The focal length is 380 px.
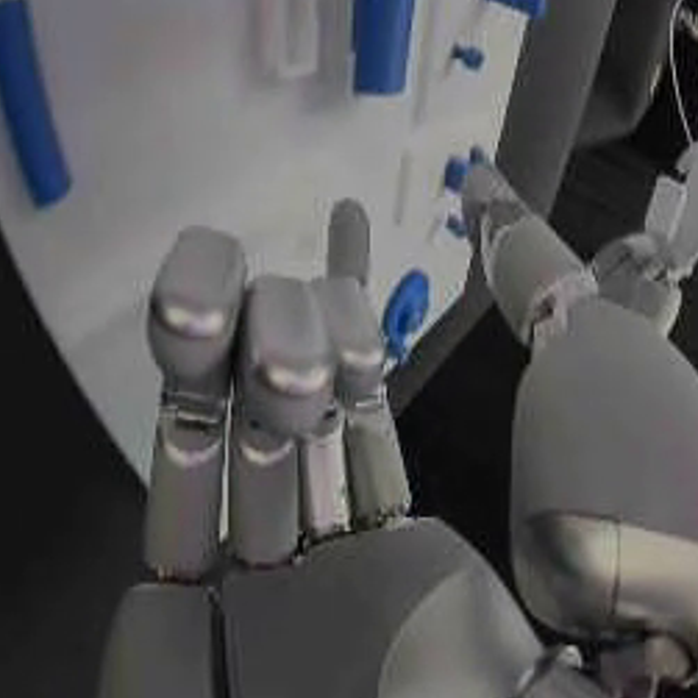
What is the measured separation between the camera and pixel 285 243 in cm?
21.2

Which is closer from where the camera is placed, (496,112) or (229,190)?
(229,190)

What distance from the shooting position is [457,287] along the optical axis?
1.565ft

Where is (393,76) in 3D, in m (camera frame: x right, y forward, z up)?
(0.018, 0.158, 0.104)

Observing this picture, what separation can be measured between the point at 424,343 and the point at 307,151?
34.2cm

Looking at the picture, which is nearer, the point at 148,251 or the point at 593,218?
the point at 148,251

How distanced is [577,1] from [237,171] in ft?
1.528

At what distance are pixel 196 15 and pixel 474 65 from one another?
0.597ft

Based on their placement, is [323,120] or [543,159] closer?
[323,120]

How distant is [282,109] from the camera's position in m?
0.165

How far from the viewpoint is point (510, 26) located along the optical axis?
0.257m

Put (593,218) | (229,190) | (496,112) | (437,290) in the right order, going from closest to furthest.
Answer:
(229,190)
(496,112)
(437,290)
(593,218)

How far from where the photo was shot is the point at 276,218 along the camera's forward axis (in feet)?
0.651

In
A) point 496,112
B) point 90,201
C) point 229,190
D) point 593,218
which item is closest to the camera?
point 90,201

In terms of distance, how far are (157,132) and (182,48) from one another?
2.8 cm

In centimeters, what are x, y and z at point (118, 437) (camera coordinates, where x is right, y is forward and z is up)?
(-12.9, 18.8, -4.1)

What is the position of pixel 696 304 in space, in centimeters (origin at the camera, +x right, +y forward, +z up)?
(144.6, 111.5, 11.9)

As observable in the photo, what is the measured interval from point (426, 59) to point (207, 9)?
0.149m

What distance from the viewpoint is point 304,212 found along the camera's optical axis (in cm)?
21.1

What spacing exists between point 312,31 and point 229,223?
83 millimetres

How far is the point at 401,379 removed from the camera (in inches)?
19.40

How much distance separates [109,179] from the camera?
12.6 cm

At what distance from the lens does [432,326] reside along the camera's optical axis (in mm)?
493
